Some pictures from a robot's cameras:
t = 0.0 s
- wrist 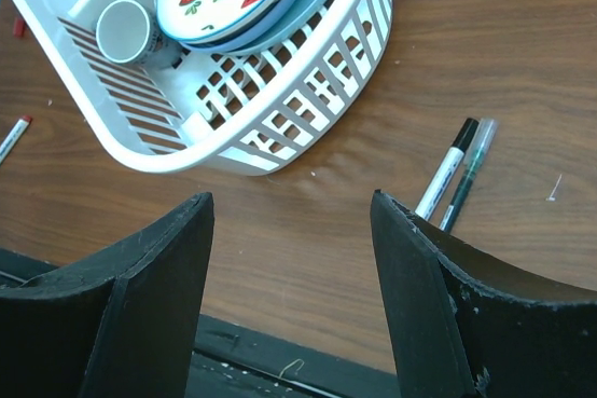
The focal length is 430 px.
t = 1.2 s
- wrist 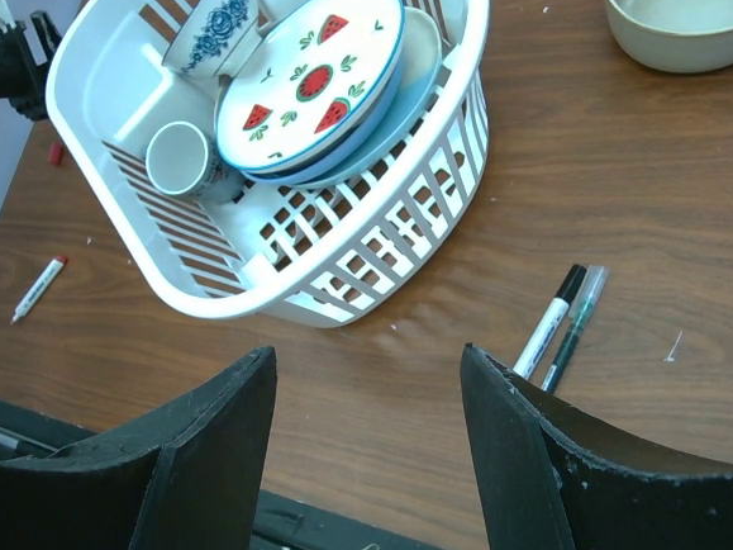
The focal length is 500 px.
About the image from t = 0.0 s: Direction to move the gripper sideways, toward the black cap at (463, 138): right.
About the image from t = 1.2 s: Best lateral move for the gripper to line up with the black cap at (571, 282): right.
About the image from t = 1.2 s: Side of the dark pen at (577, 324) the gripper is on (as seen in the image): left
